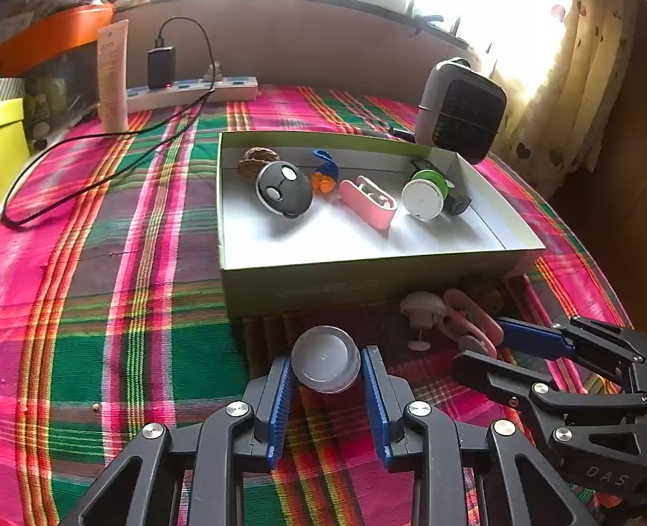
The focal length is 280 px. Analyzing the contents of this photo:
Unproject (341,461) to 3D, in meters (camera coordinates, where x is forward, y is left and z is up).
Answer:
(0.098, -0.008, -0.082)

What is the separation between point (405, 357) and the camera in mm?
138

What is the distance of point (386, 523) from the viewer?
7.9 centimetres

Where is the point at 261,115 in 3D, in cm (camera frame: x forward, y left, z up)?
(32.3, 7.8, 18.9)

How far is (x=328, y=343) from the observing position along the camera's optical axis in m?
0.112

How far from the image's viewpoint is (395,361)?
5.33 inches

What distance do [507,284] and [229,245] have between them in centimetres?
20.9

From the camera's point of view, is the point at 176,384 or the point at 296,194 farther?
the point at 296,194

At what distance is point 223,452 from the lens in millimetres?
57

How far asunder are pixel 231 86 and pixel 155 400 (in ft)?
1.327

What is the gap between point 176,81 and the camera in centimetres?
34.7

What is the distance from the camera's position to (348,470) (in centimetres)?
9.5

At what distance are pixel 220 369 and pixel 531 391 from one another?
137 mm

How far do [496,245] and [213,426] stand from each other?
10.10 inches

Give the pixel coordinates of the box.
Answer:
(364, 273)

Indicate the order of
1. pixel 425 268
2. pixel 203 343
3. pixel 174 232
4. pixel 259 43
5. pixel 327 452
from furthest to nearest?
1. pixel 259 43
2. pixel 174 232
3. pixel 425 268
4. pixel 203 343
5. pixel 327 452

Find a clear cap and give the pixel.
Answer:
(325, 359)

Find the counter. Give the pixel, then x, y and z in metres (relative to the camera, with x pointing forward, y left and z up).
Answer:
(96, 292), at (0.125, 0.130, -0.014)

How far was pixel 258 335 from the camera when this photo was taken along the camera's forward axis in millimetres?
131

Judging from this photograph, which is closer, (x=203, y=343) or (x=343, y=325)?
(x=203, y=343)
